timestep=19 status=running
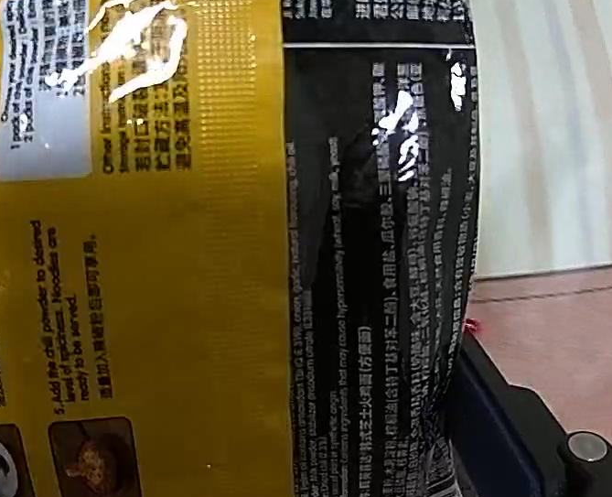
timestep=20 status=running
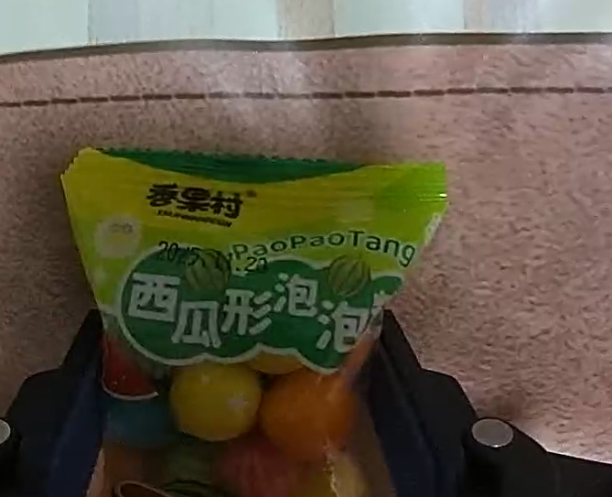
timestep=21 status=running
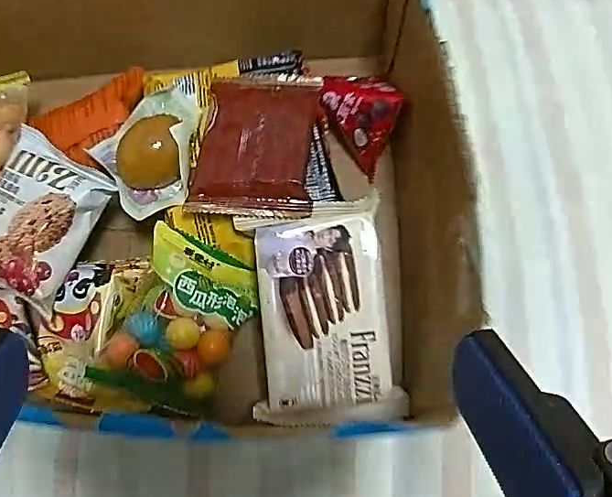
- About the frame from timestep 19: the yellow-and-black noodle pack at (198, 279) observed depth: 8.0 centimetres
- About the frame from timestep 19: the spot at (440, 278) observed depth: 9.0 centimetres
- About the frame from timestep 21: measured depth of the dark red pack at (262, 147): 29.4 centimetres
